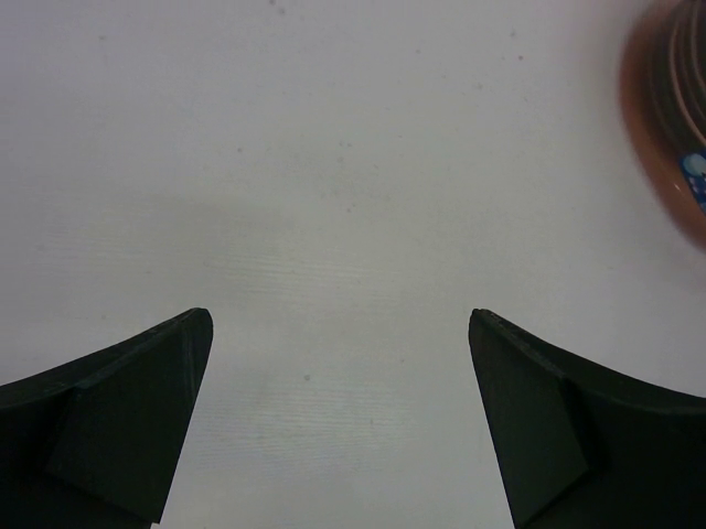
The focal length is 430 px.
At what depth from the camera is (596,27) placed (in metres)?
0.502

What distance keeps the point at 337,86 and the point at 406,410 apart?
0.284 metres

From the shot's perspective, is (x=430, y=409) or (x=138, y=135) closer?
(x=138, y=135)

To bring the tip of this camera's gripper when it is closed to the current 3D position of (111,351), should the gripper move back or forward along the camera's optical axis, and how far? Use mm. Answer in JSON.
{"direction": "back", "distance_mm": 47}

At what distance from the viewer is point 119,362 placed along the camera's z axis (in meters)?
0.095

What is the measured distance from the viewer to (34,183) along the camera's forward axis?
11.15 inches

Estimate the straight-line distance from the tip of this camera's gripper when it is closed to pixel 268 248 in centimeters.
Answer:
20.0

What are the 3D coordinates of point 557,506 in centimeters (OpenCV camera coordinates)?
(4.1, 4.8, 8.6)

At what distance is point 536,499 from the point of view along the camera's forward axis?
0.096 m

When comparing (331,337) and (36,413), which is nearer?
(36,413)

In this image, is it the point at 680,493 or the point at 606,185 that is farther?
the point at 606,185

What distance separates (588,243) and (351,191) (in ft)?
0.902

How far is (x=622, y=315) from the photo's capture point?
47.0 cm

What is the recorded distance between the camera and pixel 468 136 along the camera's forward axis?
41.7cm

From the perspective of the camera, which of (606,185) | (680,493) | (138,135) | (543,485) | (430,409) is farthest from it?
(606,185)

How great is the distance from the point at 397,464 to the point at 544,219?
0.918ft

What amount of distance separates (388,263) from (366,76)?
16.8 cm

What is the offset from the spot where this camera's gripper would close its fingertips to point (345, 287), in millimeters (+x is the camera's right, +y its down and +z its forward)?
(-2, -3, 207)

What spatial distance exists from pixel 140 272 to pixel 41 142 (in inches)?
4.24

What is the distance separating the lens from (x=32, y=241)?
11.02 inches

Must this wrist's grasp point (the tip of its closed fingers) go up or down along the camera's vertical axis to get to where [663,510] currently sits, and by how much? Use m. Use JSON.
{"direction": "down", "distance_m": 0.018}

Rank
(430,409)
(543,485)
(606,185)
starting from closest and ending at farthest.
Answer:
(543,485) < (430,409) < (606,185)

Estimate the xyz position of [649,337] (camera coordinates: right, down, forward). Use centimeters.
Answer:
(33.3, 7.6, 48.3)

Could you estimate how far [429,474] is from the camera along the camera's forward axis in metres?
0.367

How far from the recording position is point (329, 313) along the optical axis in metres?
0.349

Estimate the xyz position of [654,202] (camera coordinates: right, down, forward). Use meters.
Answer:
(0.357, -0.082, 0.508)

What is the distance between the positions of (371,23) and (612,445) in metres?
0.406
